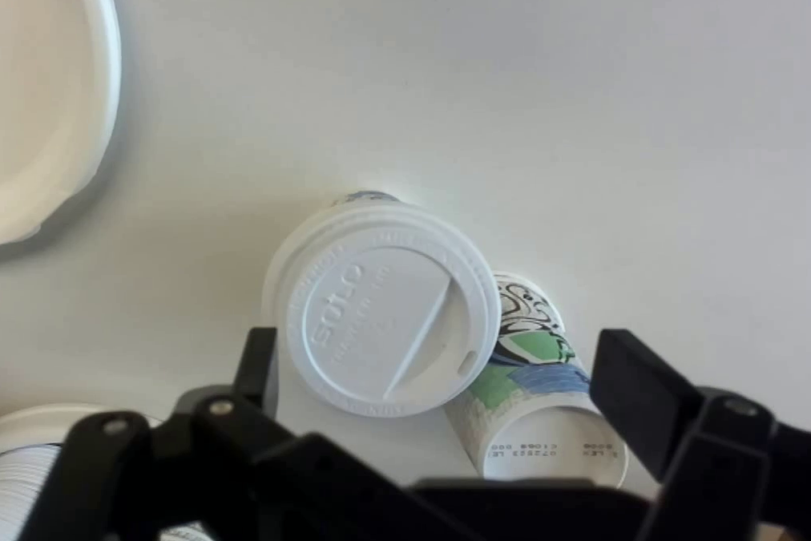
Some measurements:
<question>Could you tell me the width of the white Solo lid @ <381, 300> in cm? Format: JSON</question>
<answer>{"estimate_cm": 8.1}</answer>
